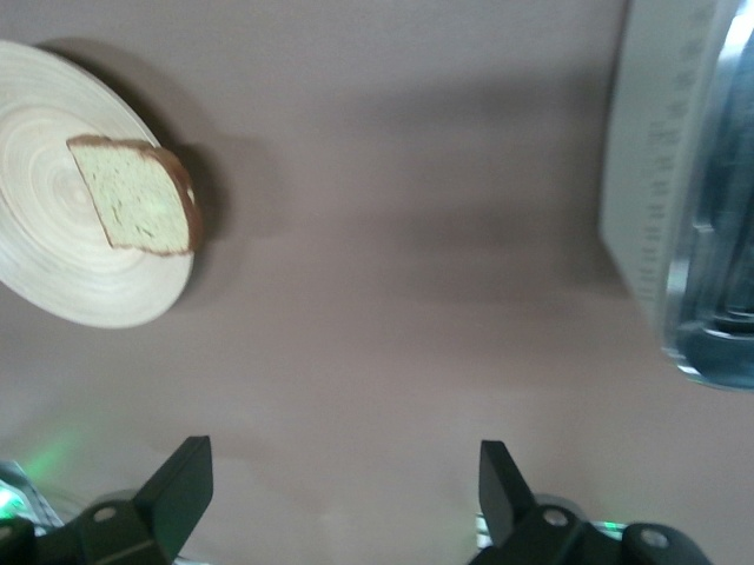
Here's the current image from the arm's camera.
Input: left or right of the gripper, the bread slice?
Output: left
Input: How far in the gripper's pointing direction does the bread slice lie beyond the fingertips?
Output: 27.2 cm
